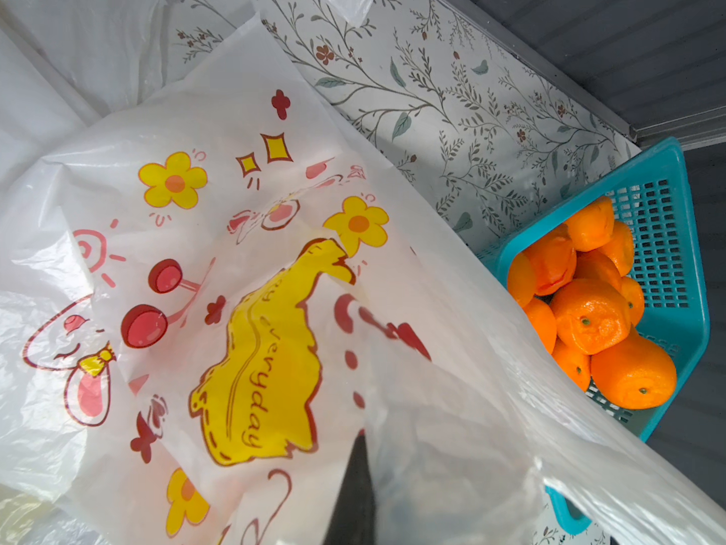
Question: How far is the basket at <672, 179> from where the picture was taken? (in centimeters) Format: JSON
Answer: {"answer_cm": 39.7}

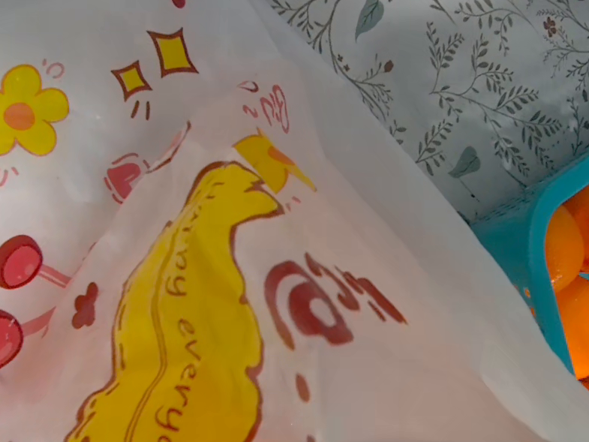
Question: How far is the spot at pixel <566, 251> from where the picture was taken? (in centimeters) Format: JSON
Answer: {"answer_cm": 29.5}

